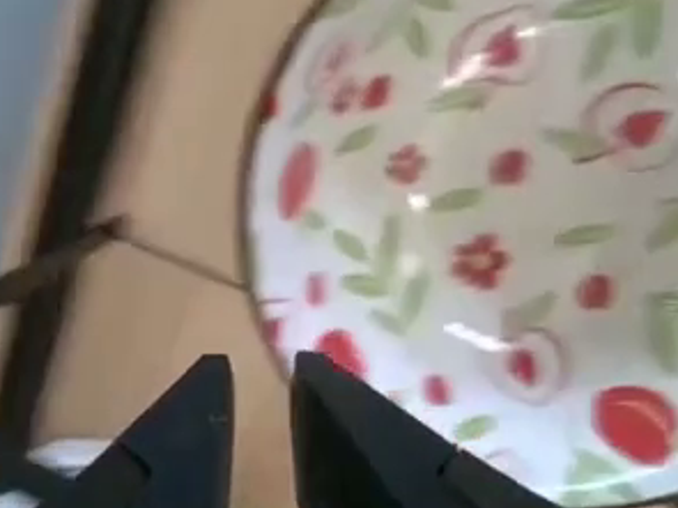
Prompt: Who's farther from the camera here, pixel (396, 435) or pixel (90, 99)? Tell me briefly.
Response: Pixel (90, 99), I'd say.

Prompt: Find the real distance, not the image one, between pixel (127, 272) and pixel (396, 435). (Unit: inches) Tell me briefly.
Response: Approximately 9.9 in.

Prompt: How far away from the viewer does pixel (228, 109) sit, in inches? Tell me briefly.
Response: It's roughly 10.2 in from the lens.

Prompt: From where the camera sits, does pixel (33, 405) lie nearer than pixel (17, 17)?
Response: yep

Prompt: Give me the range from the camera to pixel (127, 272). (Unit: inches) Tell me briefly.
Response: That's 12.2 in.

